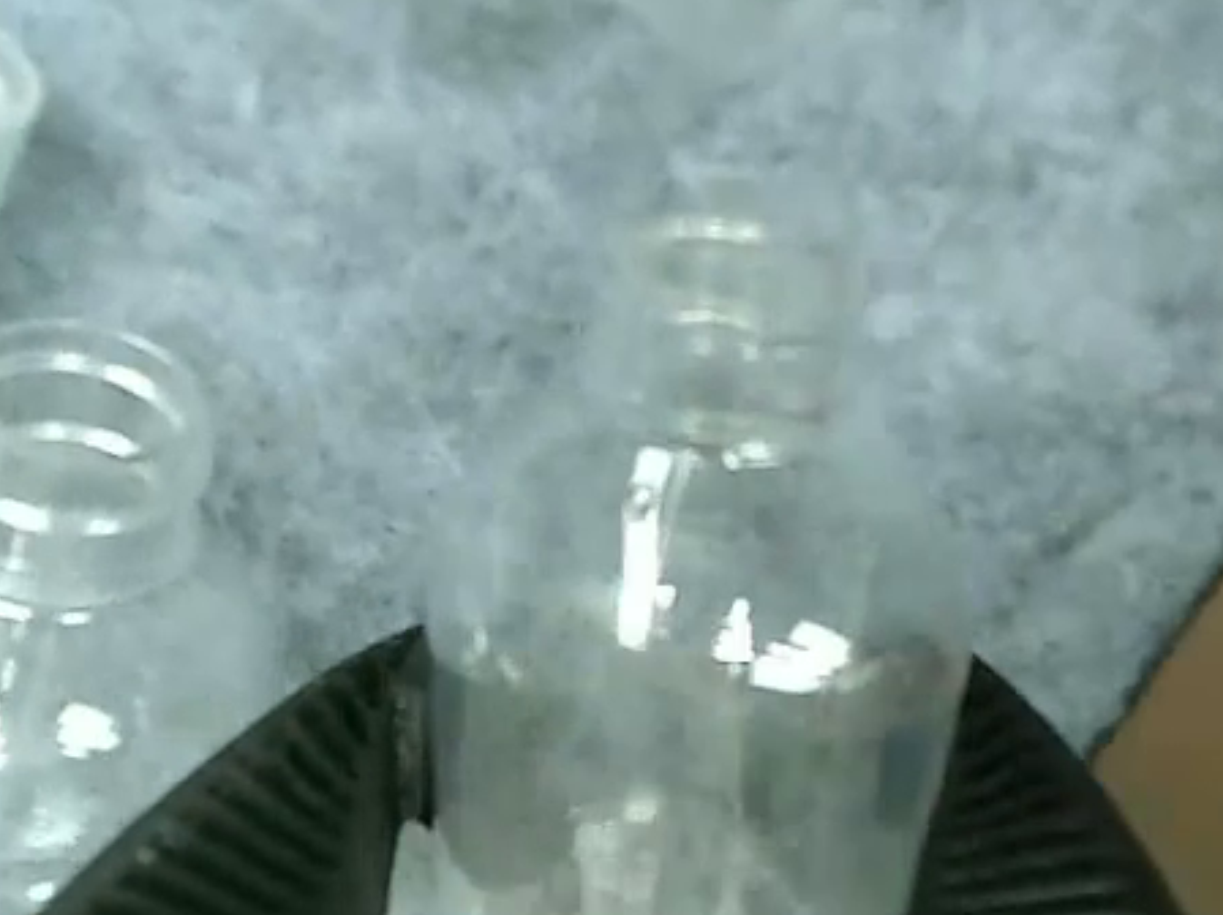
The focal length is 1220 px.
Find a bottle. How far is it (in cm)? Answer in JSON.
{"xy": [695, 603], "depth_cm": 10.6}
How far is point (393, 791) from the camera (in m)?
0.107
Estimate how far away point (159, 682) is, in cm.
11.8
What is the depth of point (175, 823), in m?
0.093
